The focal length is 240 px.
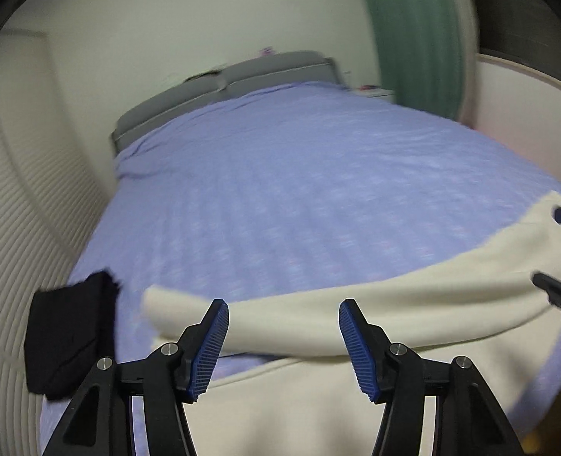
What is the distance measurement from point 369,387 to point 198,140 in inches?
49.13

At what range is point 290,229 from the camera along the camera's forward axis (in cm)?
43.6

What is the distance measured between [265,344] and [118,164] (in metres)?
1.488

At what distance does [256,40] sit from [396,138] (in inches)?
67.57

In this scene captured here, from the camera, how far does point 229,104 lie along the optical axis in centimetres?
137.7

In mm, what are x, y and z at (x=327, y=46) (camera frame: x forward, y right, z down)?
(1740, 433, -1731)

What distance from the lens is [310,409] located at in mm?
191

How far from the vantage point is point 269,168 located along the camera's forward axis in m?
0.654

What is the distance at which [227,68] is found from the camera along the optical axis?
1545 mm

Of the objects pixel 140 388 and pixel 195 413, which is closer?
pixel 140 388

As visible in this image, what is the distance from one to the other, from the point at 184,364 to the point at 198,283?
0.347 m

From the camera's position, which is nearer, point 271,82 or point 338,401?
point 338,401

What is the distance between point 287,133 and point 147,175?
2.221 ft

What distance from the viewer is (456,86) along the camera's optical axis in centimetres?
109.3

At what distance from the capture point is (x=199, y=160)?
0.868 metres

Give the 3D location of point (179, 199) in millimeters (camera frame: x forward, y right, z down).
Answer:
(661, -300, -89)

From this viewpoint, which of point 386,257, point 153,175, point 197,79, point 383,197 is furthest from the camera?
point 197,79

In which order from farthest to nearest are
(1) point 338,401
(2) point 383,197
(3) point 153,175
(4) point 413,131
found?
(3) point 153,175 → (4) point 413,131 → (2) point 383,197 → (1) point 338,401

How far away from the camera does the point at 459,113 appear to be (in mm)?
1205

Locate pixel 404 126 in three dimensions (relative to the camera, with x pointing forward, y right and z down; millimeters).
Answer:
(764, 473, -396)

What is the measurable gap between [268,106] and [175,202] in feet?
3.022

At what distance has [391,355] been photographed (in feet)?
0.219

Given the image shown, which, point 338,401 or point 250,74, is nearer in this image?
point 338,401
